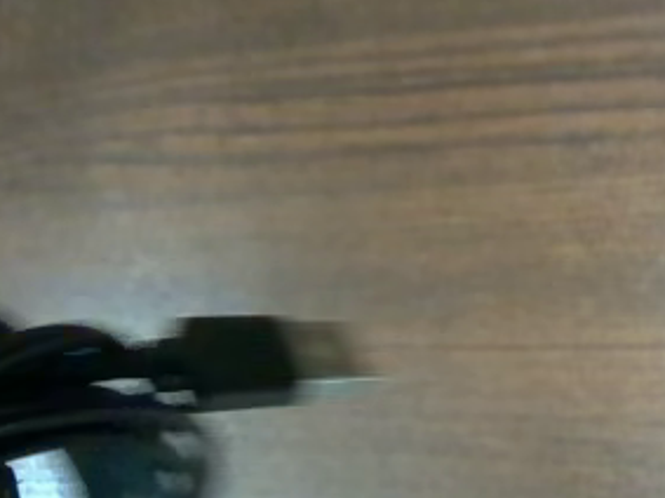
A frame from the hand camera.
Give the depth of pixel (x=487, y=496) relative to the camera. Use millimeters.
270 millimeters
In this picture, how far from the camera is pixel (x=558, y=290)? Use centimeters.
24 centimeters
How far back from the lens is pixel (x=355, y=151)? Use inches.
10 inches
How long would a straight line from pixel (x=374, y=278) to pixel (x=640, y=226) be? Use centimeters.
9 centimeters
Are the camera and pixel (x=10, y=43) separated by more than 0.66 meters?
no
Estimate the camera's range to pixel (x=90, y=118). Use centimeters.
29 centimeters
